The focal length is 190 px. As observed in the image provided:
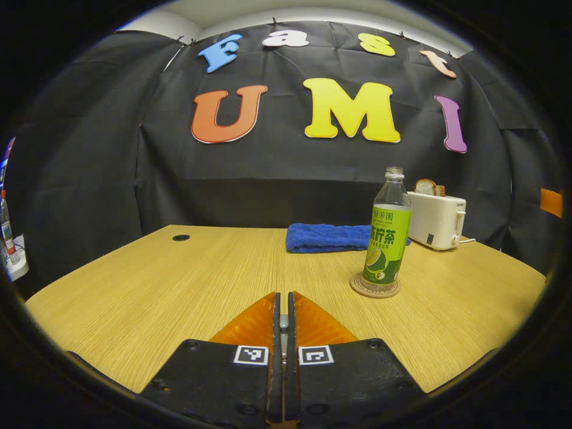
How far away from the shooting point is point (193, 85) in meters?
0.58

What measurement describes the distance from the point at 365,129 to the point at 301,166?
26.6 cm

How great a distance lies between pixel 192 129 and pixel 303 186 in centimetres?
49.2

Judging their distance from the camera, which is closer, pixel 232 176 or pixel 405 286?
pixel 405 286

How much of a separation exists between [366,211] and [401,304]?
408 mm

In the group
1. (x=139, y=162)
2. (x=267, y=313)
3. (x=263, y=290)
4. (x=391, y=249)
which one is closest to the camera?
(x=267, y=313)

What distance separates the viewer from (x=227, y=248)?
1.424 ft

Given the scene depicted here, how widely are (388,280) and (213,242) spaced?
1.351 ft

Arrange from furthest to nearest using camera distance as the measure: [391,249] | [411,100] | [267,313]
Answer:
[411,100], [391,249], [267,313]

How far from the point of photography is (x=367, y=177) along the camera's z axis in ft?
1.80

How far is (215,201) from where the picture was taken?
24.00 inches

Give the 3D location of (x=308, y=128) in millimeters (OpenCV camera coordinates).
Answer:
(75, -317, 556)

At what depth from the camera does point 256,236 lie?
530 millimetres

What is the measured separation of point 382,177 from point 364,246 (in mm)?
285

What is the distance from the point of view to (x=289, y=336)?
83mm

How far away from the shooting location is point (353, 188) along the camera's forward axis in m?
0.56

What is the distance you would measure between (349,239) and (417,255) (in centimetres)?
17.8

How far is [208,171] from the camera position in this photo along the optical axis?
59.8cm

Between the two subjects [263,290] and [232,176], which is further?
[232,176]

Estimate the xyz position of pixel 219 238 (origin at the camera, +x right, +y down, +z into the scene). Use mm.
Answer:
(-185, 76, 503)

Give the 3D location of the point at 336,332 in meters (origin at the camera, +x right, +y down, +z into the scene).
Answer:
(0.028, 0.074, 0.084)

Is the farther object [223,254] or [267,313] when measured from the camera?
[223,254]

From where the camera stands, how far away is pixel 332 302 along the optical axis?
0.23 metres
